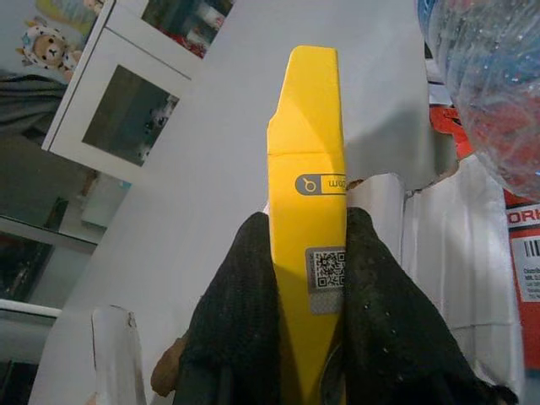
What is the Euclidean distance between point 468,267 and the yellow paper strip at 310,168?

62 mm.

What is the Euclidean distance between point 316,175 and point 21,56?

1254 mm.

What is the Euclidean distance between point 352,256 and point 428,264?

56 mm.

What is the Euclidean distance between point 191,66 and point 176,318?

818 mm.

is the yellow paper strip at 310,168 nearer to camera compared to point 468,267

Yes.

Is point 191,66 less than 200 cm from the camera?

Yes.

